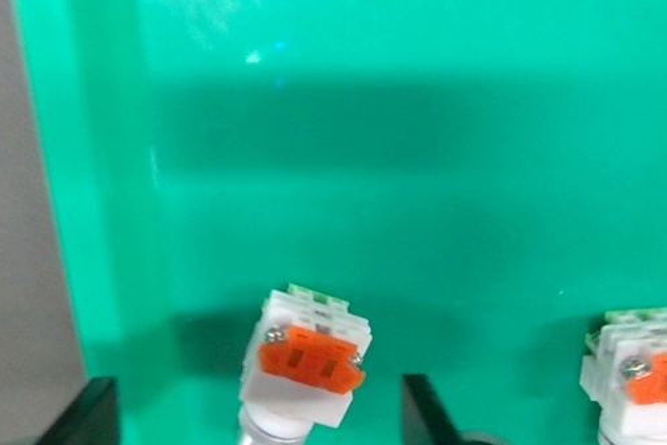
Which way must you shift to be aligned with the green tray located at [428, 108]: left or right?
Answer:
right
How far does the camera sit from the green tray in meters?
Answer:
0.173
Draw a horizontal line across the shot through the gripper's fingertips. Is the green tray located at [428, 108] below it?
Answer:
no
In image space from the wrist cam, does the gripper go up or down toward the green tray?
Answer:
up
